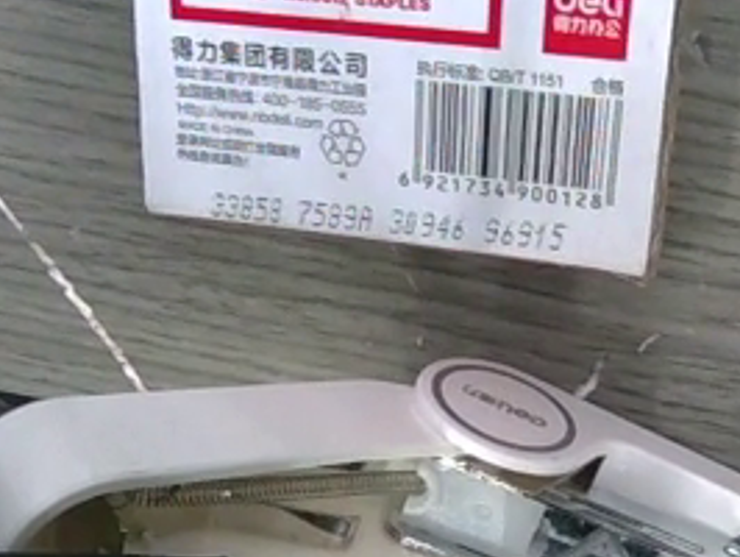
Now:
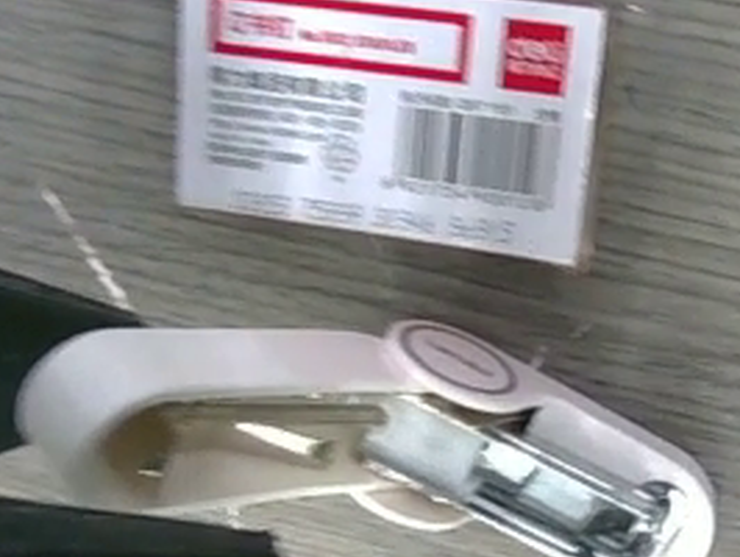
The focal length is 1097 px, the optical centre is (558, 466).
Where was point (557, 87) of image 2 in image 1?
[618, 49]
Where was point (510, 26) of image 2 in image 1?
out of view
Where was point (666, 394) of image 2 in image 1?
out of view
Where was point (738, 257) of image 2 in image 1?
out of view
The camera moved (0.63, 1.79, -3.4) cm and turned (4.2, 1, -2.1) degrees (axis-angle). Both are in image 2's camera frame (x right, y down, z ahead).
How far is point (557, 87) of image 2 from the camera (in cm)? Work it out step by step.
Same point in image 1: (618, 49)
Lens distortion: small
Corrected for the turn = (618, 49) rotated by (-4.2, -1, 2.1) degrees = (611, 141)
Parallax in x = 611 - 557 = 54 px
Pixels from centre = 611 - 558 = 53 px
Depth = (focal length · move right - pixels from centre · move ahead) / parallax = (1097 · 0.63 - 53 · (-3.4)) / 54 = (691.11 - (-180.2)) / 54 = 871.31 / 54 = 16.1 cm
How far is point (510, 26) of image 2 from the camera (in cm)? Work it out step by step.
Same point in image 1: out of view, so can't triangulate
Depth ≈ 16.0 cm
